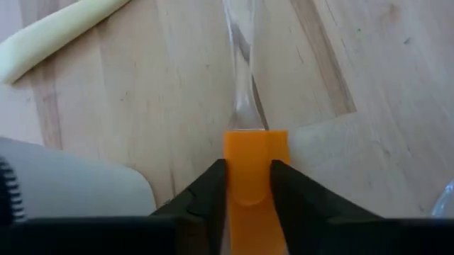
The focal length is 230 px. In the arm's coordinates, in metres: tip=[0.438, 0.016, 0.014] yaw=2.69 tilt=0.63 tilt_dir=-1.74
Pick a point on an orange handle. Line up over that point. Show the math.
Orange handle: at (255, 170)
Going straight down, the gripper lands at: (250, 169)
Error right in the picture ≈ 0.003 m
Error up in the picture ≈ -0.002 m
Picture right, in the arm's axes = (cos(yaw), sin(yaw)) = (cos(2.69), sin(2.69)) = (-0.900, 0.436)
Picture up, in the arm's axes = (-sin(yaw), cos(yaw)) = (-0.436, -0.900)
Move = error right * picture right + error up * picture up = 0.003 * (-0.900, 0.436) + (-0.002) * (-0.436, -0.900) = (-0.002, 0.003) m
Target = tip + move = (0.438, 0.016) + (-0.002, 0.003) = (0.436, 0.019) m
Distance to move = sqrt((-0.002)^2 + 0.003^2) = 0.004 m
Lined up before the move (within 0.02 m)? 0.004 < 0.02, so yes
